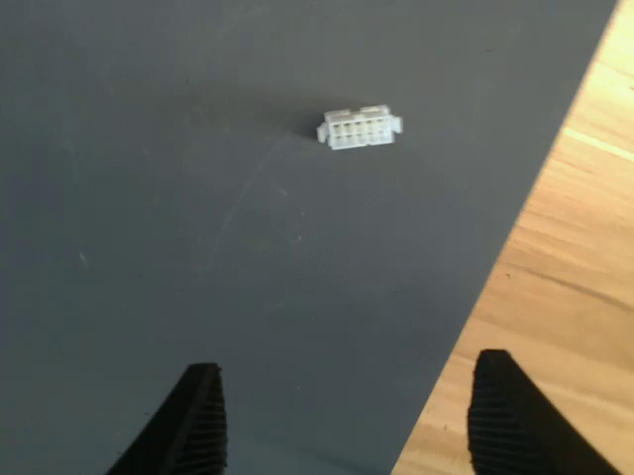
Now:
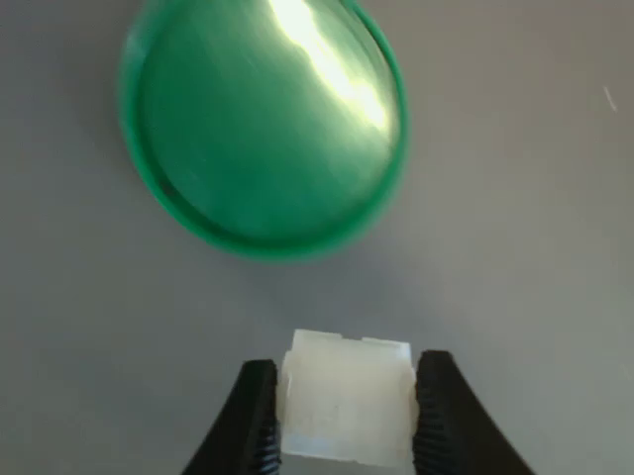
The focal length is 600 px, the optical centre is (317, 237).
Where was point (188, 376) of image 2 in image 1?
[3, 137]
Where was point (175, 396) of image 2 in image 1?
[4, 162]
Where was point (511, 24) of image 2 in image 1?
out of view
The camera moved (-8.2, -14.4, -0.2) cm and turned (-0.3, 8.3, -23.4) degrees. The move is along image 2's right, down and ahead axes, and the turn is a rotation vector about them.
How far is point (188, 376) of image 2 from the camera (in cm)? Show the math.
In image 1: (3, 137)
Lens distortion: small
Without the rotation = (3, 137) rotated by (0.3, -8.3, 23.4) degrees = (-41, -20)
Parallax in y = -20 - 376 = -396 px
Pixels from centre = -20 - 237 = -257 px
Depth = (focal length × move down - pixels from centre × move ahead) / parallax = (600 × (-14.4) - (-257) × (-0.2)) / (-396) = (-8640 - 51.4) / (-396) = -8691.4 / (-396) = 21.9 cm
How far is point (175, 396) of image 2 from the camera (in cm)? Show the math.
In image 1: (4, 162)
Lens distortion: small
Without the rotation = (4, 162) rotated by (0.3, -8.3, 23.4) degrees = (-51, 5)
Parallax in y = 5 - 396 = -391 px
Pixels from centre = 5 - 237 = -232 px
Depth = (focal length × move down - pixels from centre × move ahead) / parallax = (600 × (-14.4) - (-232) × (-0.2)) / (-391) = (-8640 - 46.4) / (-391) = -8686.4 / (-391) = 22.2 cm
